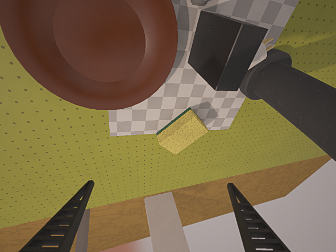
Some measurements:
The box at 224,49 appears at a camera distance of 16.2 centimeters.
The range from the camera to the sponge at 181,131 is 29.2 centimeters.
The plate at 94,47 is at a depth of 19.2 centimeters.
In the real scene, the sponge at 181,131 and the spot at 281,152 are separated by 45.4 centimeters, point to point.
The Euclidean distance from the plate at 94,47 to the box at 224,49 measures 15.0 centimeters.
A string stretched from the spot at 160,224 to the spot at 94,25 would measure 248.9 centimeters.
